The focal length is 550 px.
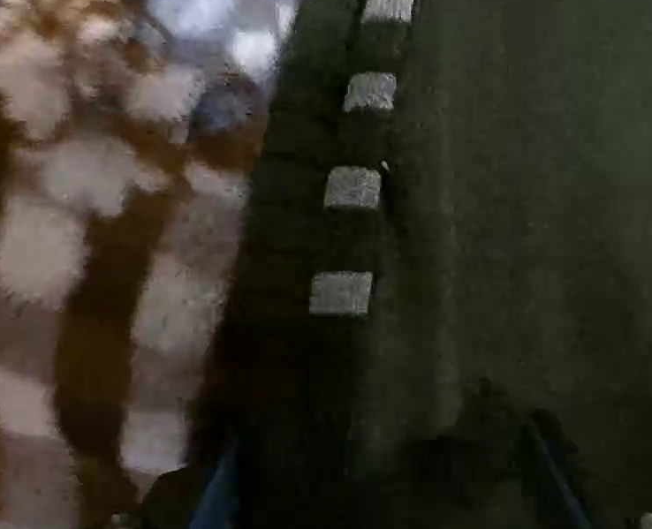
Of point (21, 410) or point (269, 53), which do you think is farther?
point (269, 53)

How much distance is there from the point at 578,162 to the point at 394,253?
6.9 centimetres

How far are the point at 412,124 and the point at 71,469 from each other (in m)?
0.097

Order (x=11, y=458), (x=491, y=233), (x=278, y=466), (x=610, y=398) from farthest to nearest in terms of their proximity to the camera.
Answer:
(x=610, y=398) > (x=491, y=233) > (x=278, y=466) > (x=11, y=458)

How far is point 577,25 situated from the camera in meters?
0.141

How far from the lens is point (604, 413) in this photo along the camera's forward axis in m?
0.146

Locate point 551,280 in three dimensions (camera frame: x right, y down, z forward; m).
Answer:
(0.059, 0.004, 0.133)

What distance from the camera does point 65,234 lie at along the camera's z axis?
8.4 centimetres

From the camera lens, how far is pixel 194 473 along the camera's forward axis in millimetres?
88

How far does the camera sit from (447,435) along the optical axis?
0.382 ft

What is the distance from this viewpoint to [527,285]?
0.422 ft

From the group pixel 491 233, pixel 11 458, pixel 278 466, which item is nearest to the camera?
pixel 11 458

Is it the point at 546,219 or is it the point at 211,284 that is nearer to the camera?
the point at 211,284

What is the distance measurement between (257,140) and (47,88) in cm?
4.1

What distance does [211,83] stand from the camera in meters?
0.096

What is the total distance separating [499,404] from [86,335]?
9.5cm

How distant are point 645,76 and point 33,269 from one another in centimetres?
19.2

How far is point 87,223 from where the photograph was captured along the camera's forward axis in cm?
8.6

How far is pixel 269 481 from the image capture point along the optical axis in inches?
3.94

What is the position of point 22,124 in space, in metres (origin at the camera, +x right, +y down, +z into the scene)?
(-0.052, -0.024, 0.079)

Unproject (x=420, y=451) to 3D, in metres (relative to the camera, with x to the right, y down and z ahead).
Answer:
(0.020, 0.042, 0.113)

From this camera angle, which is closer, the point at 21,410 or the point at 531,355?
the point at 21,410

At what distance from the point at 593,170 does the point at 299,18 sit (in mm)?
95
